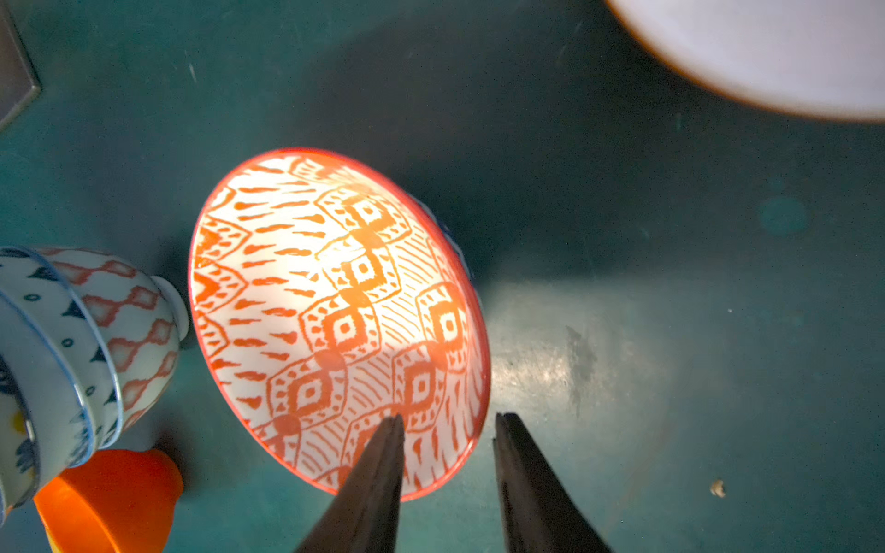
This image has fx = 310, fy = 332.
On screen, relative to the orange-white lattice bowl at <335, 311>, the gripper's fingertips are lower.
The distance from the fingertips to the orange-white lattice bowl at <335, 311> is 7.5cm.
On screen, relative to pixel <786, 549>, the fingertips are higher.
